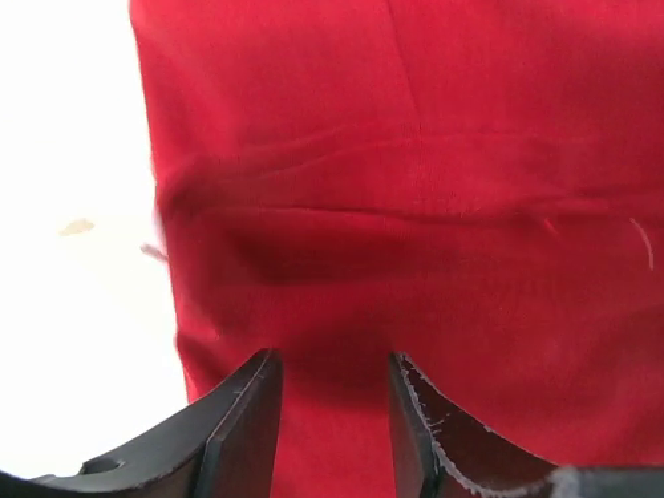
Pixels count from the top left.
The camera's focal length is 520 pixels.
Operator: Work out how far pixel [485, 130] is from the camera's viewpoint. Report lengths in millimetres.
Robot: Its depth is about 147 mm.
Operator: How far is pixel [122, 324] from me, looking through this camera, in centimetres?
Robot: Roughly 17.3 cm from the viewpoint.
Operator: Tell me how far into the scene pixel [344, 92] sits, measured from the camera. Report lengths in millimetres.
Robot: Around 144 mm.
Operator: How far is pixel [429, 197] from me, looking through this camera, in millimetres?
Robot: Roughly 148 mm.
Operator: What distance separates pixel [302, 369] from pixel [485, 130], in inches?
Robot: The distance is about 3.5 in.
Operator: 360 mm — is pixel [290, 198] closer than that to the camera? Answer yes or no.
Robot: yes
